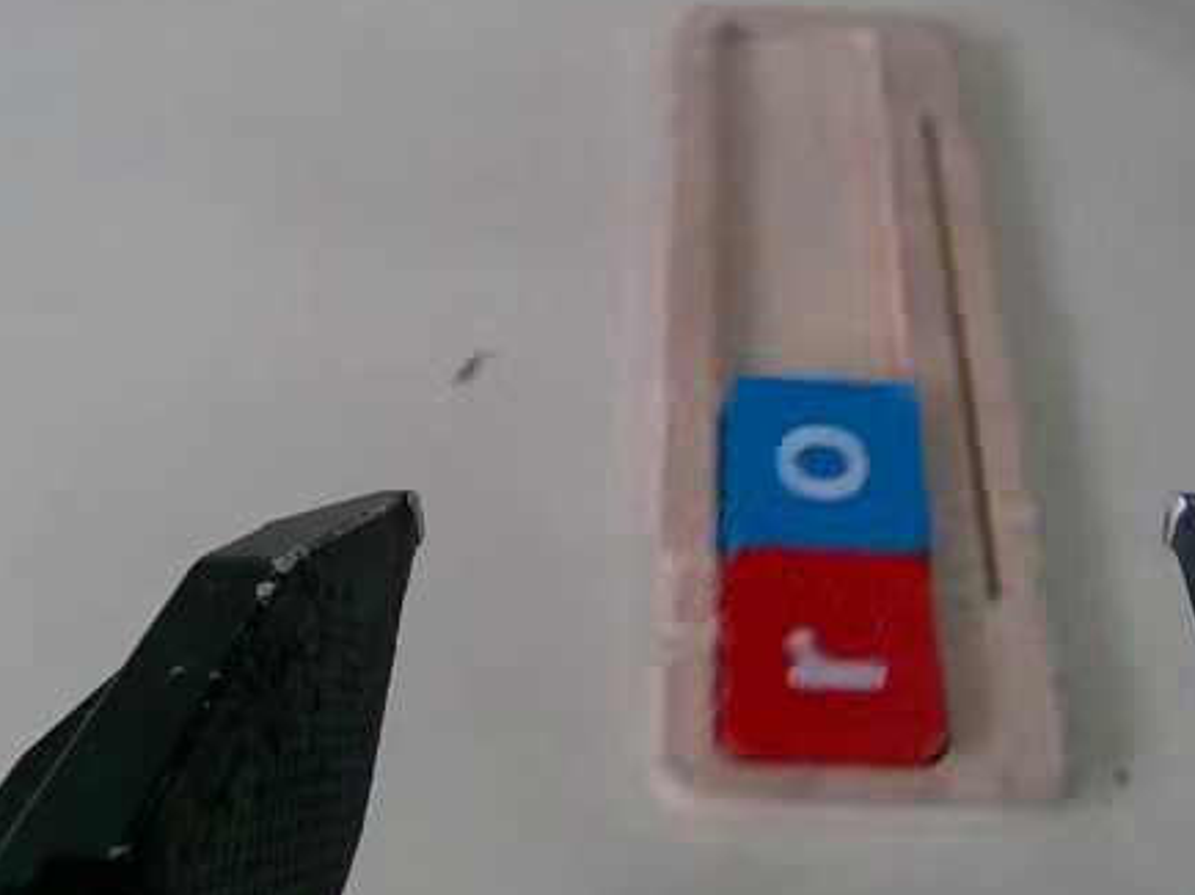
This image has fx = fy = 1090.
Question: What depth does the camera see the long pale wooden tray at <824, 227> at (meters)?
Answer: 0.208 meters

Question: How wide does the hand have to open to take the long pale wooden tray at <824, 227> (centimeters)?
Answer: 6.1 centimeters

